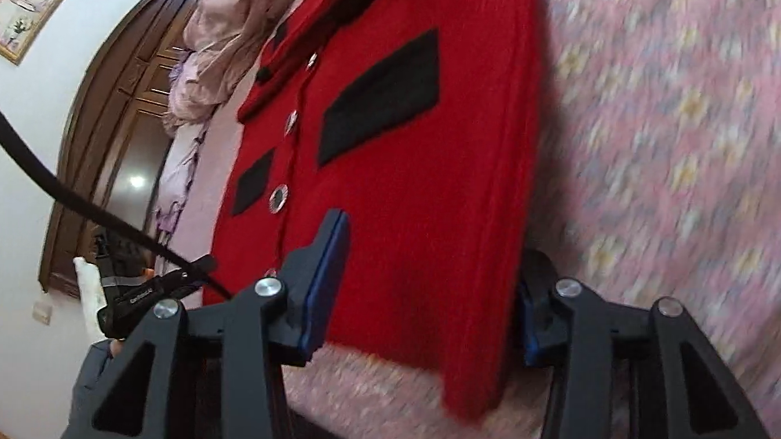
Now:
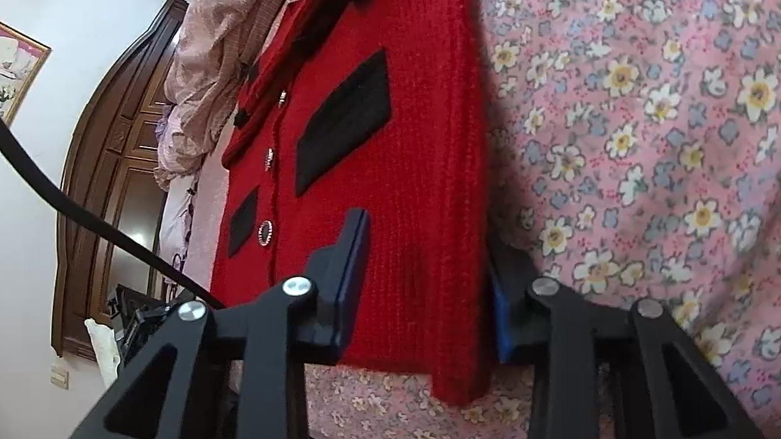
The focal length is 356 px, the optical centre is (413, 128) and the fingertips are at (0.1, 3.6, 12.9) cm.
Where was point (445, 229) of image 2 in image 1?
[484, 229]
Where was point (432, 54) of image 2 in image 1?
[490, 45]
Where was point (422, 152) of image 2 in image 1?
[468, 144]
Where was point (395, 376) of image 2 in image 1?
[407, 369]
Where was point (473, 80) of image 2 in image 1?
[533, 81]
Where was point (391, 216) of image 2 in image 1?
[426, 206]
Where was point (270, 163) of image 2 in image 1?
[292, 126]
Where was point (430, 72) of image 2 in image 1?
[486, 63]
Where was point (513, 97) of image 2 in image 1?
[575, 107]
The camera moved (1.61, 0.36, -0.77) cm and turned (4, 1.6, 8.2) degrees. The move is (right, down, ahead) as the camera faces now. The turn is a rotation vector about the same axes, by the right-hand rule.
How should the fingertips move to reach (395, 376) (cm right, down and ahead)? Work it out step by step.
Match in image 1: (407, 369)
Lens distortion: too large to triangulate
Estimated depth ~ 12.3 cm
Right of the camera ~ -0.8 cm
Down from the camera ~ 10.5 cm
Offset = (right, down, depth) - fingertips = (-0.8, 10.5, 12.3) - (0.1, 3.6, 12.9) = (-0.9, 6.9, -0.6) cm
If I closed now, would that point be between the fingertips? no
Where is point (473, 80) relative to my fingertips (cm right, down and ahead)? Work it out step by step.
Match in image 1: (533, 81)
Lens distortion: too large to triangulate
Estimated depth ~ 12.0 cm
Right of the camera = (x - centre x) * depth / focal length = (473 - 413) * 12.0 / 356 = 2.0 cm
Down from the camera = (y - centre y) * depth / focal length = (80 - 128) * 12.0 / 356 = -1.6 cm
Offset = (right, down, depth) - fingertips = (2.0, -1.6, 12.0) - (0.1, 3.6, 12.9) = (1.9, -5.2, -0.9) cm
If I closed now, would that point be between the fingertips? no
